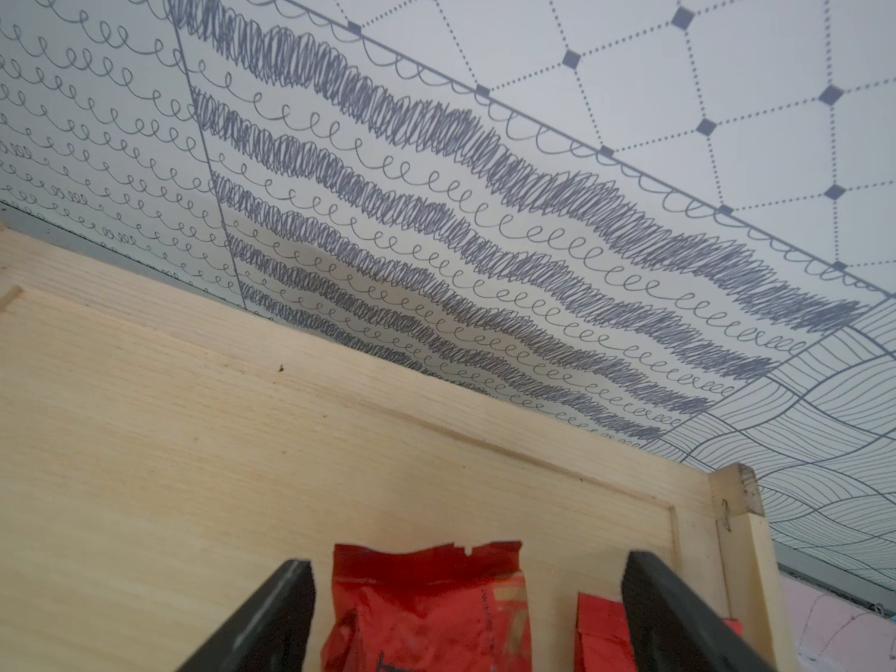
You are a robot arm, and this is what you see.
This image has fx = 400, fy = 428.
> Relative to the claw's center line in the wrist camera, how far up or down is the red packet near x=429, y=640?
0.6 inches down
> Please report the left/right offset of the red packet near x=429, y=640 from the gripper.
0.4 inches left
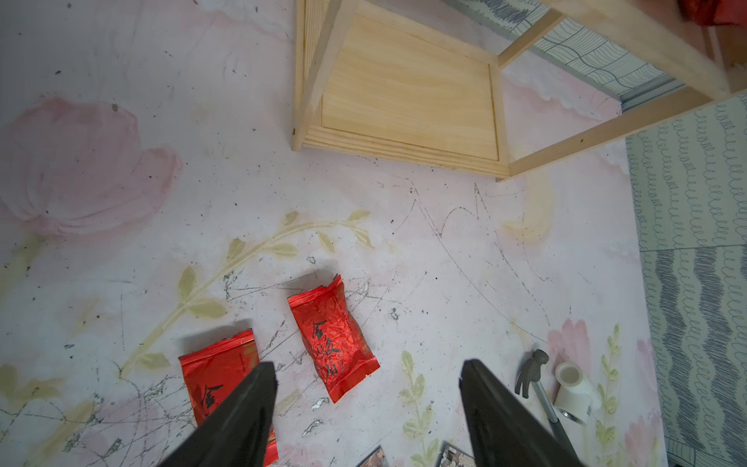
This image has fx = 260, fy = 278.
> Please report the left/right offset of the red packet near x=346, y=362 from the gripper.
0.8 inches left
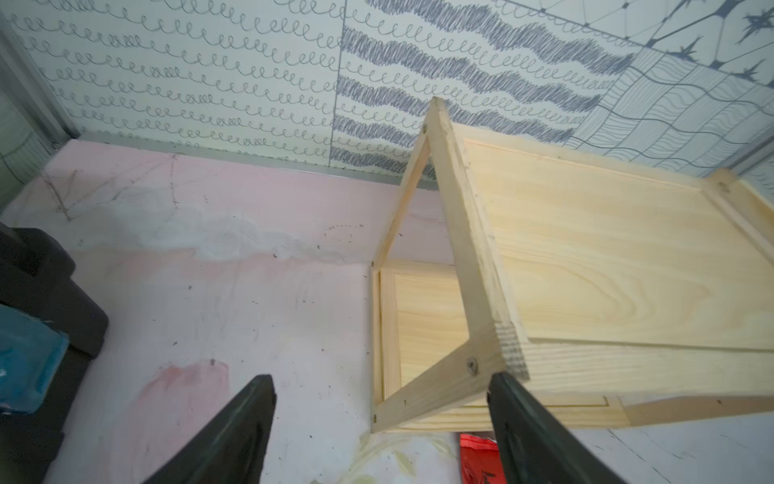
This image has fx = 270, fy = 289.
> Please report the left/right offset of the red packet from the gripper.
3.7 inches right
